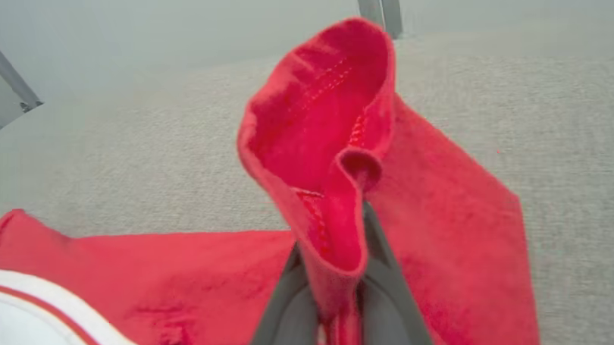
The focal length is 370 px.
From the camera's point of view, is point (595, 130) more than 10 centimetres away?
Yes.

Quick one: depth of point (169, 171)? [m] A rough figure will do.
About 0.29 metres from the camera.

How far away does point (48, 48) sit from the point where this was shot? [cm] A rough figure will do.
Depth: 95 centimetres.

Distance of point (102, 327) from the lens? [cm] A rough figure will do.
Roughly 18 centimetres from the viewpoint.

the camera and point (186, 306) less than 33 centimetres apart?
Yes.

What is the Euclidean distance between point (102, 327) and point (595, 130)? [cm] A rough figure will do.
Looks like 27 centimetres.

